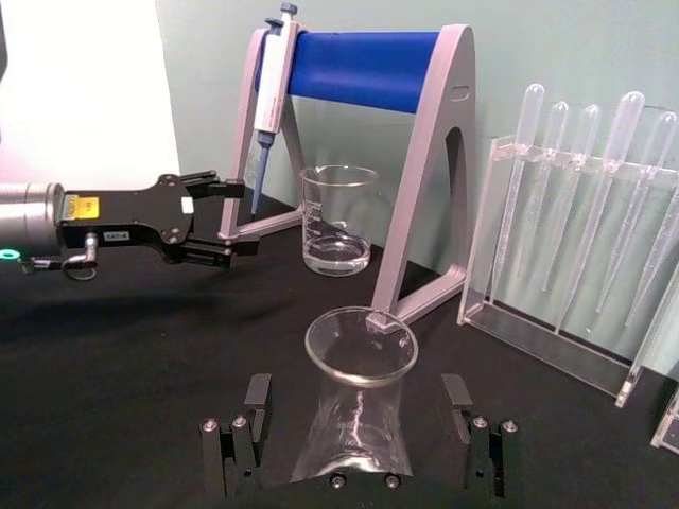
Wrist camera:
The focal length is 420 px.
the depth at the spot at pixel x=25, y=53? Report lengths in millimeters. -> ~787 mm
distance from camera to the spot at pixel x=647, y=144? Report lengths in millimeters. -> ~293 mm
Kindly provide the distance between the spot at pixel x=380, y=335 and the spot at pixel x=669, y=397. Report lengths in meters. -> ~0.312 m
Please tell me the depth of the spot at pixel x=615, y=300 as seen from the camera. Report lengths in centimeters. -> ~38.1 cm
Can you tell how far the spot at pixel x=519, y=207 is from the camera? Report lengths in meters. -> ~0.407 m
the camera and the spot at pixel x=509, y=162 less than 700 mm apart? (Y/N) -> Y
